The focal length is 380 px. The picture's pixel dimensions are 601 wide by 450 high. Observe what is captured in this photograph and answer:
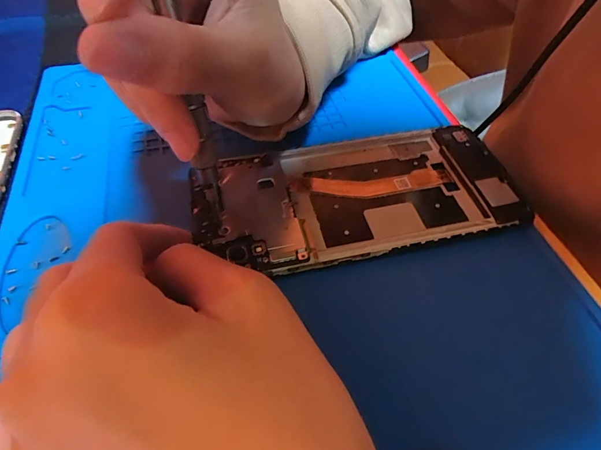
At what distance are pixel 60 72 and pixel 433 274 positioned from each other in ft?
0.826

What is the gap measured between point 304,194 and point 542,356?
0.114 metres

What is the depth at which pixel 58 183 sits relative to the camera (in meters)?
0.183

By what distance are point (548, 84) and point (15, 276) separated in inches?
12.64

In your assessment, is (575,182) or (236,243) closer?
(236,243)

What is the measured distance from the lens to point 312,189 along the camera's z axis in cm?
18.0

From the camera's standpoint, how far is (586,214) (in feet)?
0.772

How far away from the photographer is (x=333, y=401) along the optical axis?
88 mm

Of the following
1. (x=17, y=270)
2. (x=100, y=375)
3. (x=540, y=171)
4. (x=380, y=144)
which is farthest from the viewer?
(x=540, y=171)

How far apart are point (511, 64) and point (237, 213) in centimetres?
30.4

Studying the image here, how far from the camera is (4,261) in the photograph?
15.4cm

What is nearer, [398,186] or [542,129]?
[398,186]

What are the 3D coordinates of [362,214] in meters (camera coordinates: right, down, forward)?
(0.028, -0.005, 0.172)

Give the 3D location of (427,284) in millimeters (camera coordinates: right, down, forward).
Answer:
(52, 24, 155)

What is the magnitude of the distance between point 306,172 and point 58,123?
144mm

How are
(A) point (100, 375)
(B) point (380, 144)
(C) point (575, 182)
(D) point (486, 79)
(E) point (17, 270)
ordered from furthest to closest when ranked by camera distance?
(D) point (486, 79) → (C) point (575, 182) → (B) point (380, 144) → (E) point (17, 270) → (A) point (100, 375)

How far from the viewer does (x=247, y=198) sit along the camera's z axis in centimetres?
17.0

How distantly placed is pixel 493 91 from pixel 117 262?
0.606 meters

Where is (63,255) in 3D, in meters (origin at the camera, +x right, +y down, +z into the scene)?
(-0.099, 0.013, 0.158)

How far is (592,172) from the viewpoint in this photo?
23.3 centimetres

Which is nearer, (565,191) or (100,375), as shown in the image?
(100,375)

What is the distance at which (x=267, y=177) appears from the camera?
0.178 meters

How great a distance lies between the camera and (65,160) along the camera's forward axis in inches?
7.61
